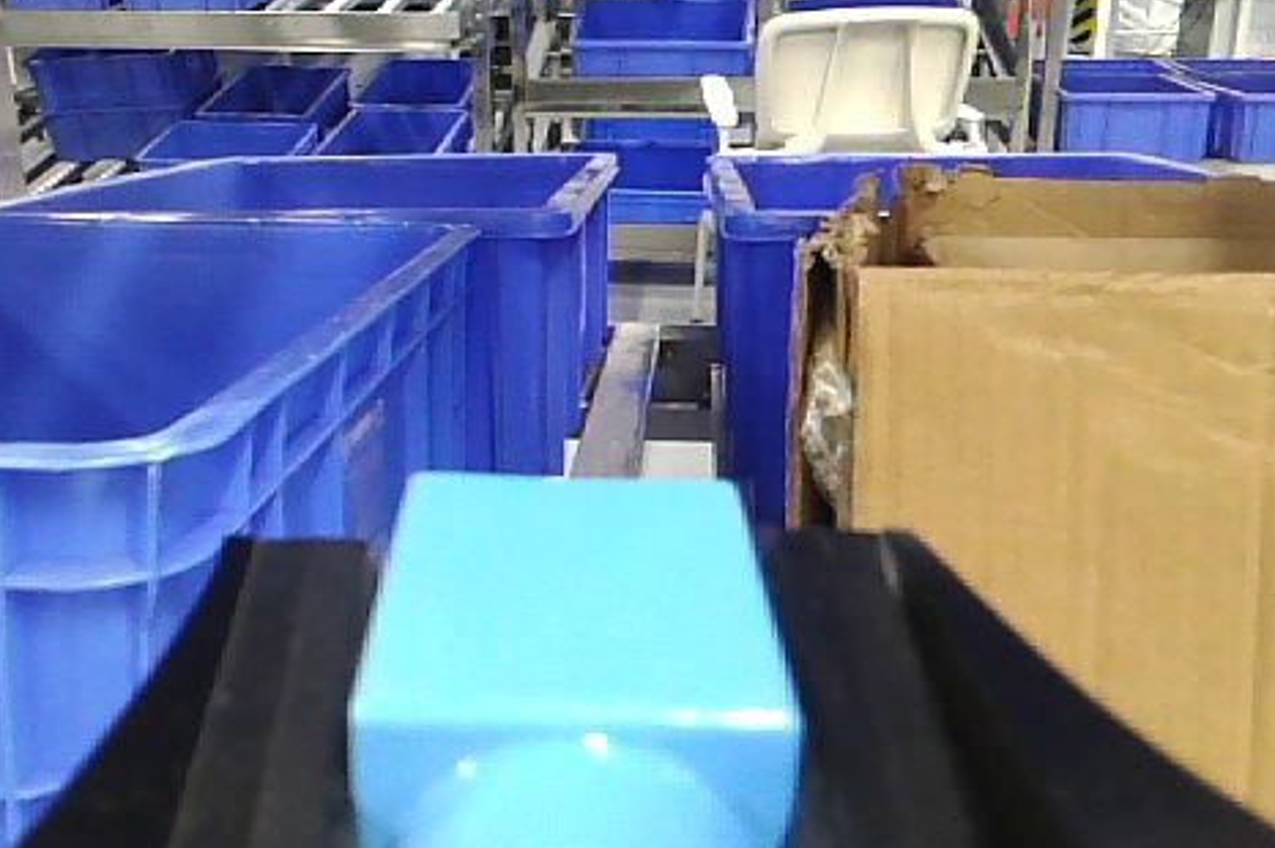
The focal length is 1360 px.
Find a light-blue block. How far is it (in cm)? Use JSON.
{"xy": [578, 718], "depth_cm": 8.9}
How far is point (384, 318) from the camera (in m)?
0.48
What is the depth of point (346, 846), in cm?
8.2
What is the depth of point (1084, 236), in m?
0.65
